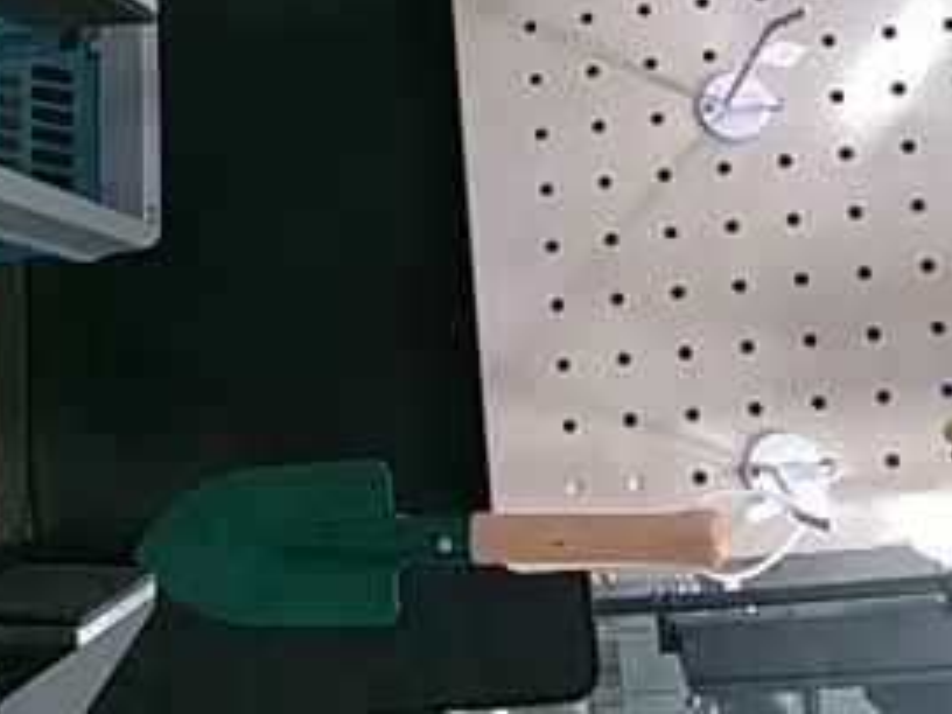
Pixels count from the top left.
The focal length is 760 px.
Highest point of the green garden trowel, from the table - 11.6 centimeters
